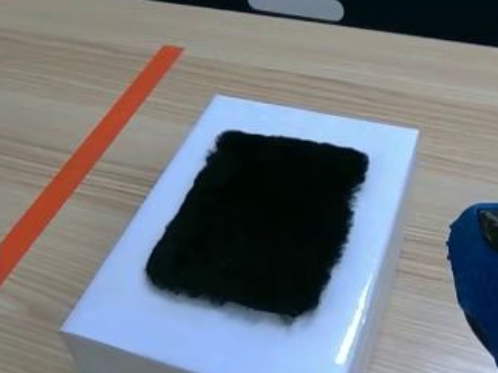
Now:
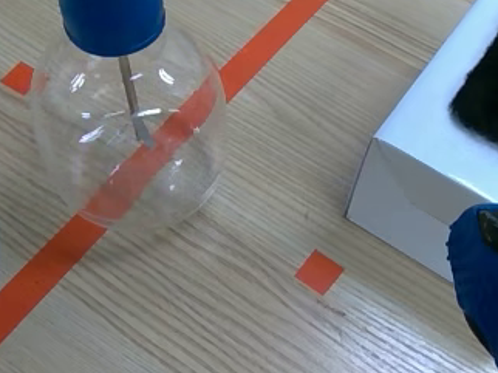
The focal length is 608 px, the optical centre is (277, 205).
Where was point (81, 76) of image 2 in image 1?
out of view
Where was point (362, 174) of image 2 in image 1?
[81, 367]
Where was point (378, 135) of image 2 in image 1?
[65, 326]
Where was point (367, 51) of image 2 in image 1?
[130, 214]
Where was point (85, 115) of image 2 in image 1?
out of view
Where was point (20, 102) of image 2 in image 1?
out of view
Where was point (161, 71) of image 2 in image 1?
out of view
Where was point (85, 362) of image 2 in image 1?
out of view
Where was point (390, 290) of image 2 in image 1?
out of view
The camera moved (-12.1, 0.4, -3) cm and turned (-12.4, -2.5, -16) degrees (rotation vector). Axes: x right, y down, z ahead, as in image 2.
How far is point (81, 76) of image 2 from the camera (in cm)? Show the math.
Match in image 1: out of view, so can't triangulate
Estimated depth ~ 24.9 cm
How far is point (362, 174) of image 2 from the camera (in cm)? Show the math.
Match in image 1: (81, 367)
Lens distortion: small
With the camera's turn undone = (81, 367) rotated by (12.4, 2.5, 16) degrees = (96, 178)
Shift in x = 96 - 362 = -266 px
Pixels from centre = 96 - 277 = -181 px
Depth = (focal length * move right - pixels from centre * move ahead) / shift = (608 * (-12.1) - (-181) * (-3)) / (-266) = (-7356.8 - 543) / (-266) = -7899.8 / (-266) = 29.7 cm
